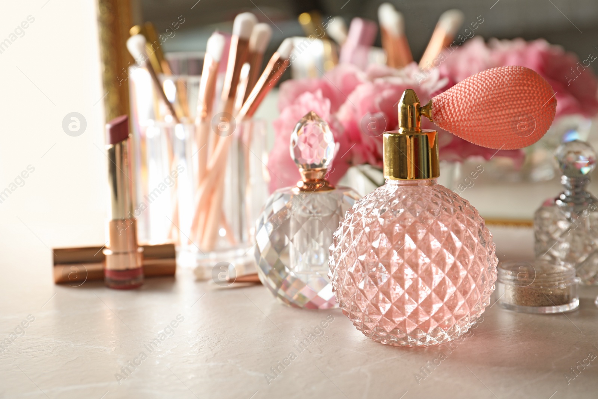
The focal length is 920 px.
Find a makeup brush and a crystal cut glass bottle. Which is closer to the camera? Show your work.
Makeup brush: pixel (224, 147), depth ≈ 43.8 cm
Crystal cut glass bottle: pixel (413, 249), depth ≈ 32.8 cm
Comparison: 32.8 < 43.8
Closer to the camera: crystal cut glass bottle
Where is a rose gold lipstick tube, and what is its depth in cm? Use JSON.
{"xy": [121, 213], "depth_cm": 40.9}
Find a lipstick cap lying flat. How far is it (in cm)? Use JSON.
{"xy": [95, 263], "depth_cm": 42.0}
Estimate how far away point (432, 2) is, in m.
0.572
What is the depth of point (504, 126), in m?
0.326
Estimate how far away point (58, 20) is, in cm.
57.6
